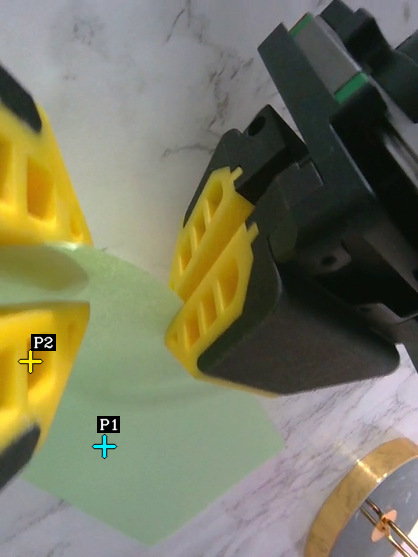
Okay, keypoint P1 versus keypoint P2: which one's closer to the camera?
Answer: keypoint P2
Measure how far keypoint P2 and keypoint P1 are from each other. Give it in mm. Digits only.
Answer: 105
